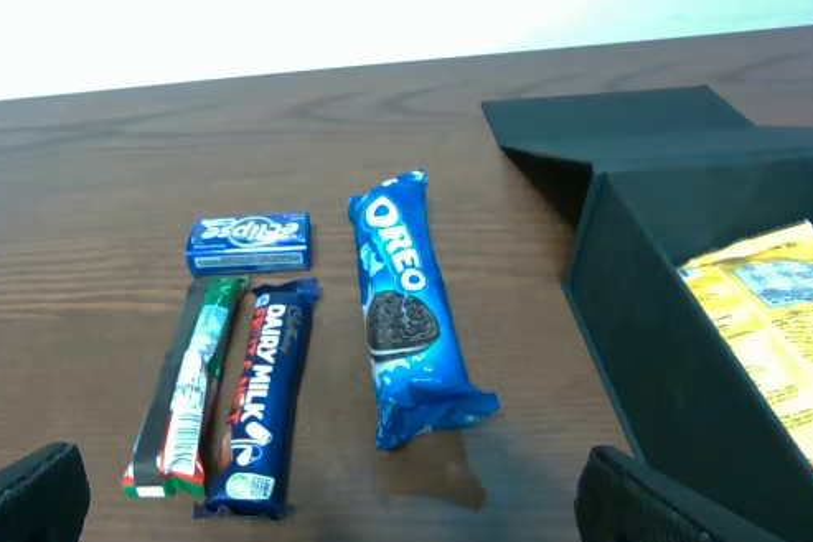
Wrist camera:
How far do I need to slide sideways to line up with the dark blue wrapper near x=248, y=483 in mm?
33 millimeters left

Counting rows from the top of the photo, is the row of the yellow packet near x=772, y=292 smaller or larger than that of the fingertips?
smaller

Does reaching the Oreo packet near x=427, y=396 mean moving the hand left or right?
right

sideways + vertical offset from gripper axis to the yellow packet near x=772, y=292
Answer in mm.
203 millimeters right, 37 millimeters down

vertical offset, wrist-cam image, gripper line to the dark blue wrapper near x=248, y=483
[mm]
102 millimeters down

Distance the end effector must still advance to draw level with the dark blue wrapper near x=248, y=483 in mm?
94 millimeters

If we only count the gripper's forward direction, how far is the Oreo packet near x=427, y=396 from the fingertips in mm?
113 millimeters

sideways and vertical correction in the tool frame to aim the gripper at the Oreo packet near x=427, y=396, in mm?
43 millimeters right, 71 millimeters down

